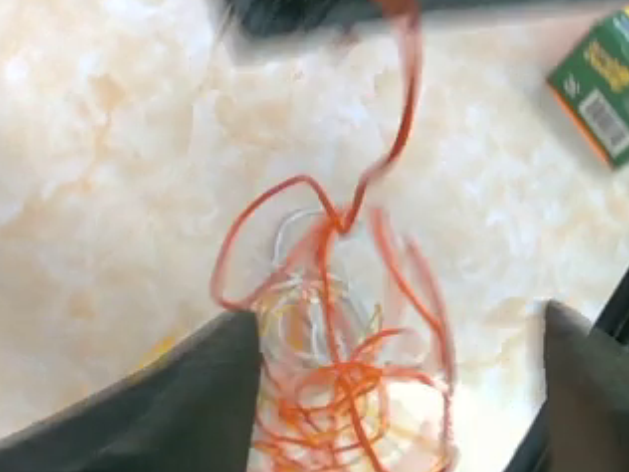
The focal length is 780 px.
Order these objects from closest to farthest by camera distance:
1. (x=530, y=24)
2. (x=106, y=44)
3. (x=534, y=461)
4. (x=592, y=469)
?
(x=592, y=469) → (x=534, y=461) → (x=106, y=44) → (x=530, y=24)

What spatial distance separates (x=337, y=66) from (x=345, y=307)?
13.8 cm

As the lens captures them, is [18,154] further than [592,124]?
No

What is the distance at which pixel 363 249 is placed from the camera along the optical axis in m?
0.405

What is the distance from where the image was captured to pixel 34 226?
1.251ft

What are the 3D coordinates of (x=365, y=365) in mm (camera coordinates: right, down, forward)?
(26, 64, 386)

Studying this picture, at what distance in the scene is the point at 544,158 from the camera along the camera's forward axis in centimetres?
44.2

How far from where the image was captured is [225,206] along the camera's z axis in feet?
1.312

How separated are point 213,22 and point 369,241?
0.148 m

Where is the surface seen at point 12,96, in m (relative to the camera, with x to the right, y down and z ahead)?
(-0.148, -0.069, 0.399)

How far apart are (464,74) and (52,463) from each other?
40.5 centimetres

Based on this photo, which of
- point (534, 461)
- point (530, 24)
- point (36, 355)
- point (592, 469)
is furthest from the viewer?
point (530, 24)

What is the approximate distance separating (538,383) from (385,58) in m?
0.200

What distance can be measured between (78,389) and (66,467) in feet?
0.979

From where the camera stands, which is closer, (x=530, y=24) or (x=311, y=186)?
(x=311, y=186)

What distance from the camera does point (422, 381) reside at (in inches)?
15.29

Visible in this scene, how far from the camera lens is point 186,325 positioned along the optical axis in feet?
1.240

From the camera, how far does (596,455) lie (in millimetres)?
101

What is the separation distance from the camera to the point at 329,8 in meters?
0.122

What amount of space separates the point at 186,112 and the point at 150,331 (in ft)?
0.380

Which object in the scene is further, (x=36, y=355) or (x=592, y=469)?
(x=36, y=355)

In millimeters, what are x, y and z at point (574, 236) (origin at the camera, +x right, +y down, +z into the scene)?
(147, 0, 429)

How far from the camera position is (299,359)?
15.03 inches
